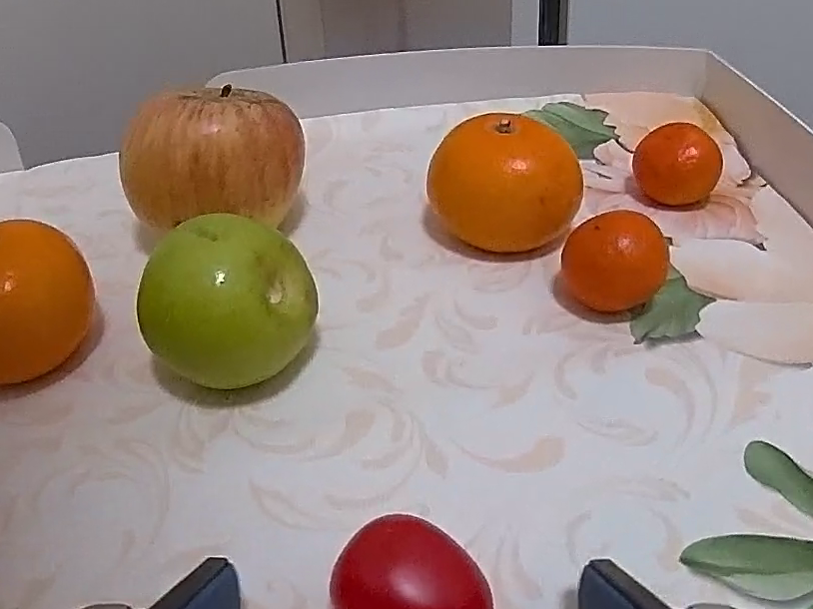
<question>Find the distance between the green apple @ 224,289 and the camera.</question>
<answer>199 mm.</answer>
<question>Find the distance between the red oval tomato @ 412,595 and the camera.</question>
<answer>150 mm.</answer>
<question>How broad is the green apple @ 224,289?</question>
<answer>52 mm.</answer>
